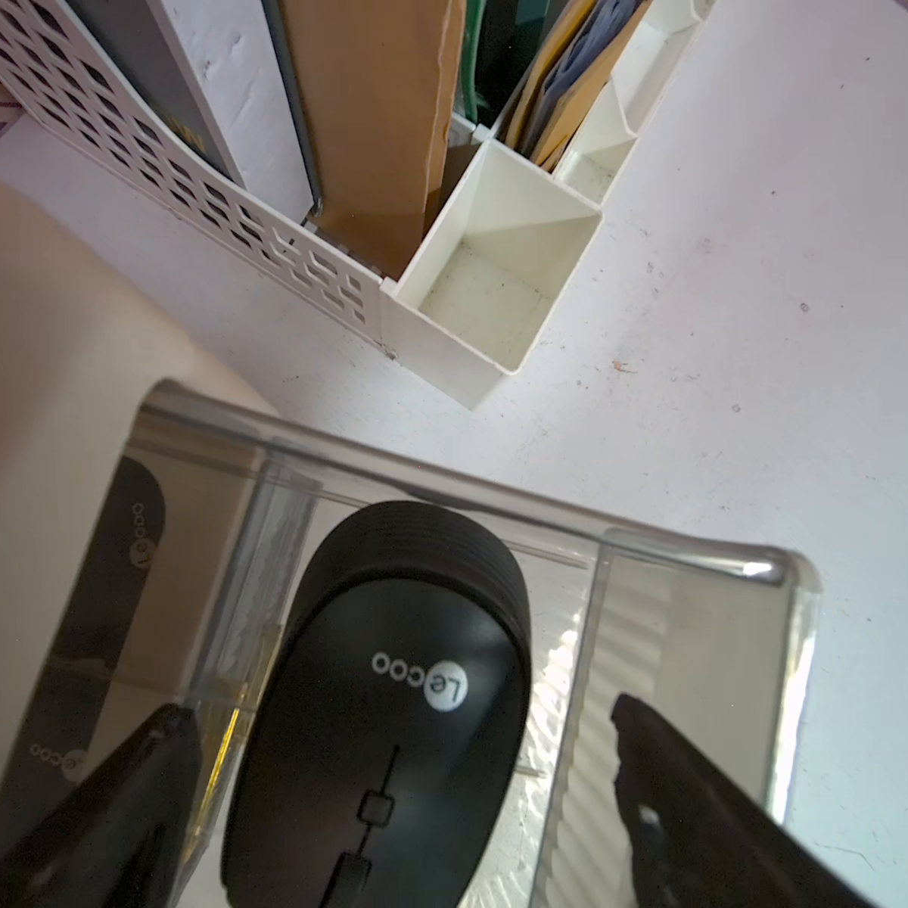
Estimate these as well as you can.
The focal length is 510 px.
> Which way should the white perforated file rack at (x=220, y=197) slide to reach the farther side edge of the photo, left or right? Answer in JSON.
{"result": "right"}
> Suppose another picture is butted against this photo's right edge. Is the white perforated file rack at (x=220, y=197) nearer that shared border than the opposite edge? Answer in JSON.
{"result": "no"}
